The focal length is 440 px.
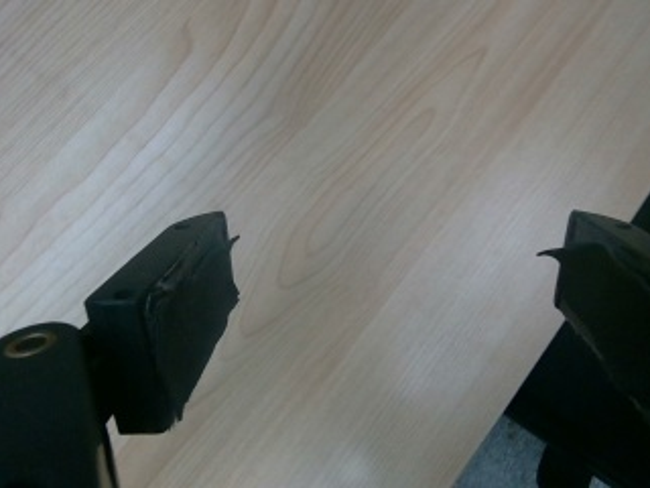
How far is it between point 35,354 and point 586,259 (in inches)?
3.96

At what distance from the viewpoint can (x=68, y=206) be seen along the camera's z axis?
0.228 m

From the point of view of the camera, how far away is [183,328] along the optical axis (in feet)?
0.268

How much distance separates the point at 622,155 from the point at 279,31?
0.208 m

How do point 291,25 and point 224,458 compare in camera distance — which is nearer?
point 224,458

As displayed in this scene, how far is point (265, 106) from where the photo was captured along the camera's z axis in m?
0.237

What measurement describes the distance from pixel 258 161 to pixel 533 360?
7.07 inches

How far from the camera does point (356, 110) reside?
9.38 inches

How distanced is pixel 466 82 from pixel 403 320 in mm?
137

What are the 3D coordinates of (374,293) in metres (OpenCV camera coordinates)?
(0.026, 0.026, 0.228)

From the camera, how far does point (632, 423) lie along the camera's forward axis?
0.327 metres

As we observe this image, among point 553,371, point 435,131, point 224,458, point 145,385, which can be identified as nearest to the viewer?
point 145,385

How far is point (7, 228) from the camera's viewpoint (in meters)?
0.226

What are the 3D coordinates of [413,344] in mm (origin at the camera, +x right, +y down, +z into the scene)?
(46, 52, 226)

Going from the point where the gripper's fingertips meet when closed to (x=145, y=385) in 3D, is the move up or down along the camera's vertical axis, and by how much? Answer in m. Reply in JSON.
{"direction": "down", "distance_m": 0.021}

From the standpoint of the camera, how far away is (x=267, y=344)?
0.735 feet

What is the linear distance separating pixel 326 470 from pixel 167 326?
0.576 ft

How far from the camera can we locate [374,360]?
225mm

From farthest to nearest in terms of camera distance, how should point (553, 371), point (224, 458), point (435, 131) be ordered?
point (553, 371), point (435, 131), point (224, 458)

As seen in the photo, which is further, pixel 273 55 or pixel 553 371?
pixel 553 371

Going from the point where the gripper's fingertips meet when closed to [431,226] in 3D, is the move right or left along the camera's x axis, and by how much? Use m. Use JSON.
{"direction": "right", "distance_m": 0.038}

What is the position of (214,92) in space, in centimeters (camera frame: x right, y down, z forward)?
(-5.7, -7.9, 23.6)

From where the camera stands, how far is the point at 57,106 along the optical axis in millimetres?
233

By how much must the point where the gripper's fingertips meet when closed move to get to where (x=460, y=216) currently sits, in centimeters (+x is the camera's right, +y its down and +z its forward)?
(5.4, -1.7, 12.4)

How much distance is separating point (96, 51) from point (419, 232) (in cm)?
19.2

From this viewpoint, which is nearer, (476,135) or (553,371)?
(476,135)

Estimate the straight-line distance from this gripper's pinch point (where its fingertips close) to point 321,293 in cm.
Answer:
12.1
